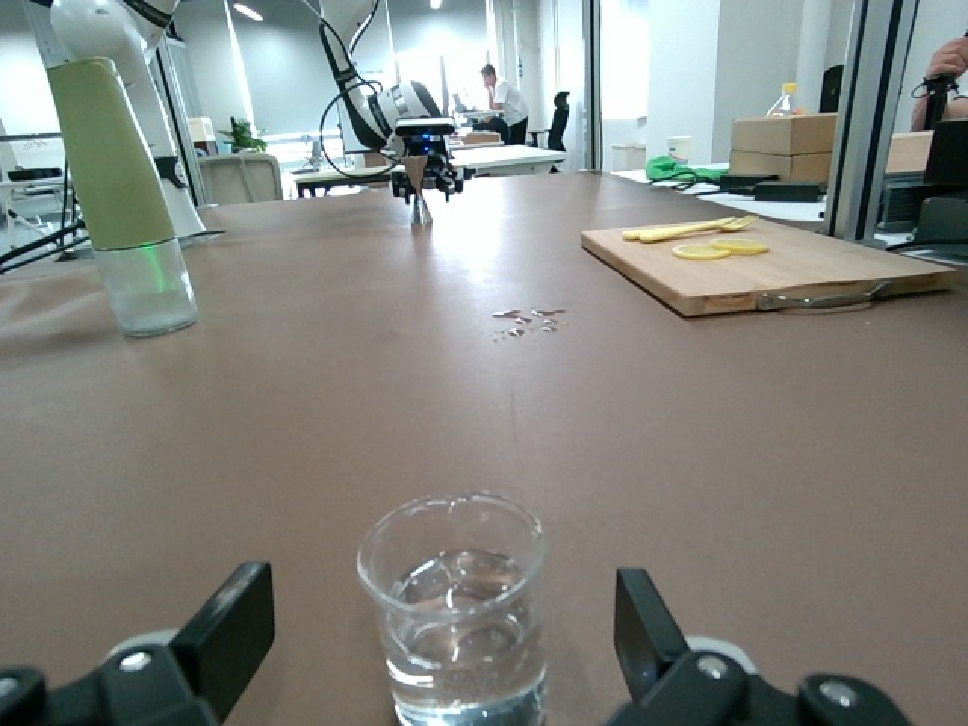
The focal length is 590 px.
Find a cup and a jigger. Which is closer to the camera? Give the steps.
Cup: pixel (448, 566), depth ≈ 21.9 cm
Jigger: pixel (415, 165), depth ≈ 103.3 cm
Depths: 21.9 < 103.3
Answer: cup
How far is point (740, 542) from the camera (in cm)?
22.8
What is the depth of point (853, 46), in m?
0.607
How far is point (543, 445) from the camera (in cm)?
30.8
